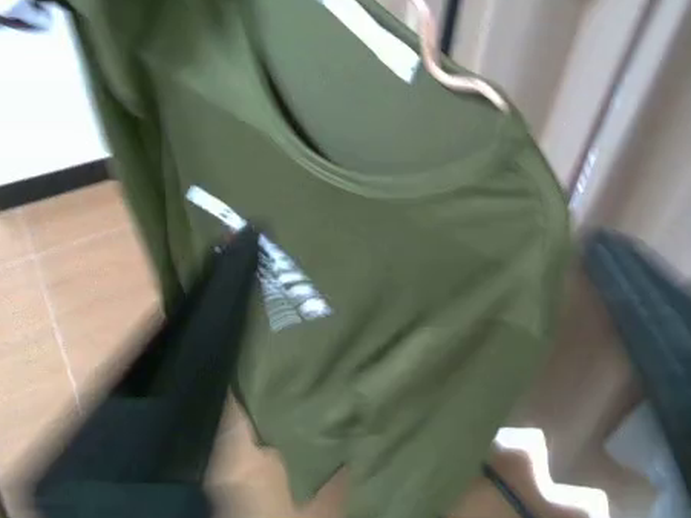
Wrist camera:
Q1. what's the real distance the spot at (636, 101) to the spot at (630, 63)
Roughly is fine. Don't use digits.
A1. forty-six millimetres

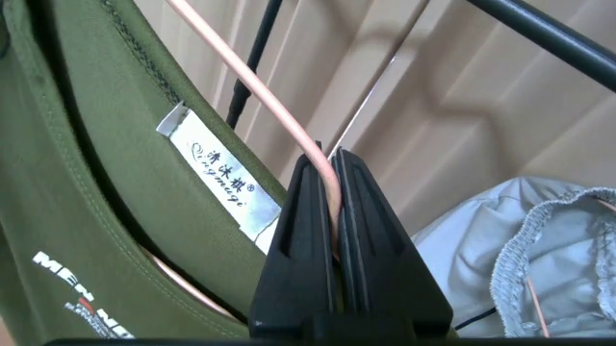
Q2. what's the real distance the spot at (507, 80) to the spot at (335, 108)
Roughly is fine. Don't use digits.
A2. three hundred two millimetres

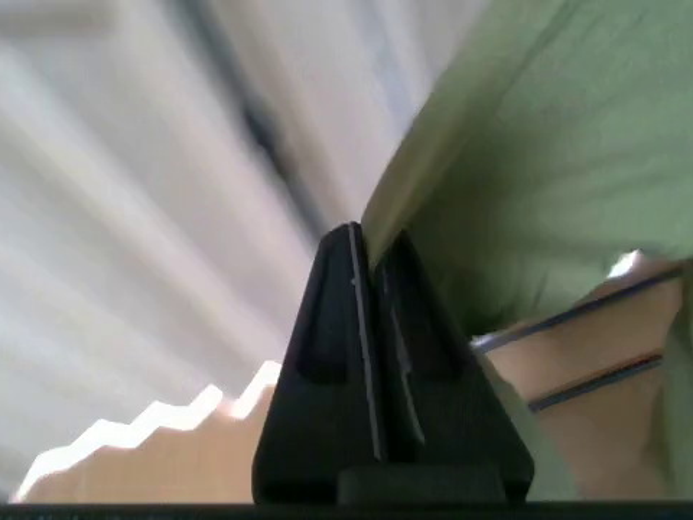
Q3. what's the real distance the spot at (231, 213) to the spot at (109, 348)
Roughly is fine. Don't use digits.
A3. four hundred ninety-five millimetres

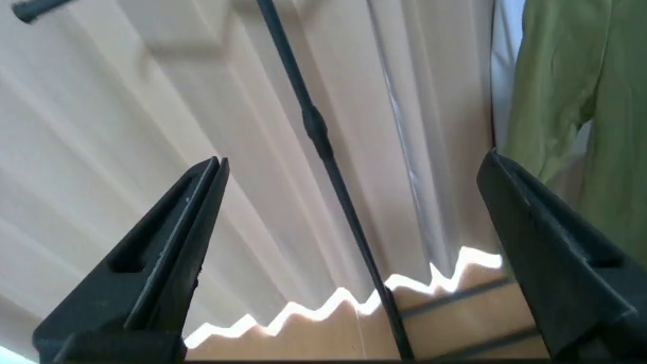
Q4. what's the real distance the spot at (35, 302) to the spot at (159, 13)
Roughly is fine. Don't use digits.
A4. one thousand thirty-six millimetres

